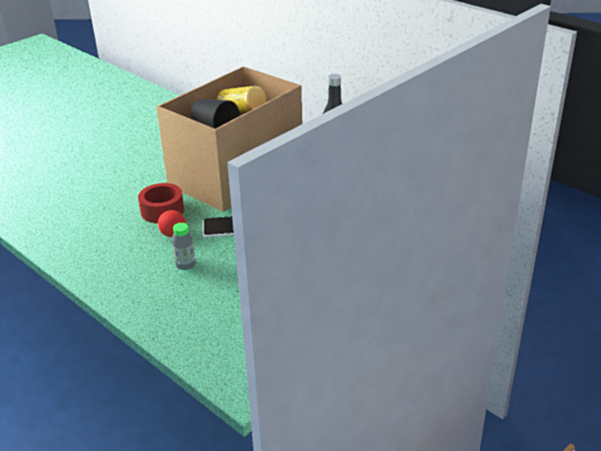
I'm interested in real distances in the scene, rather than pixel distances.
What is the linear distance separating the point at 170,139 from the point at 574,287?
168.7 centimetres

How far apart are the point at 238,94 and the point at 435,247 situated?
693 mm

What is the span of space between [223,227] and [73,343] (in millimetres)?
1127

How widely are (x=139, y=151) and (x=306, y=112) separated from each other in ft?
1.772

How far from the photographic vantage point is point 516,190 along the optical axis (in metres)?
1.642

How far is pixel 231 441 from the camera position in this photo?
7.544 feet

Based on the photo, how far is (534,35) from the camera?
4.699ft

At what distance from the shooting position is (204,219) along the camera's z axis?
5.991 ft

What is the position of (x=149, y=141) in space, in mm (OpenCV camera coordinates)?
(-420, -234, 2167)

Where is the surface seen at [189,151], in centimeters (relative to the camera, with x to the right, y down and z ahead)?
(-26.4, -17.5, 184.2)

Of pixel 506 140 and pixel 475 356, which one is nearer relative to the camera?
pixel 506 140

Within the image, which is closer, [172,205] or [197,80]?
[172,205]

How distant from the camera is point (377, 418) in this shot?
1573 millimetres

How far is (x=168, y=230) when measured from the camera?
174.9cm

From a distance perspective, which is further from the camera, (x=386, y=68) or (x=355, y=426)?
(x=386, y=68)

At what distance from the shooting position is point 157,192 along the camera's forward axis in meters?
1.885

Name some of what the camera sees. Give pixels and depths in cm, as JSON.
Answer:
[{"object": "bottle", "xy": [183, 247], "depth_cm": 164.8}]

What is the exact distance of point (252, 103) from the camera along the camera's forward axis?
6.194ft
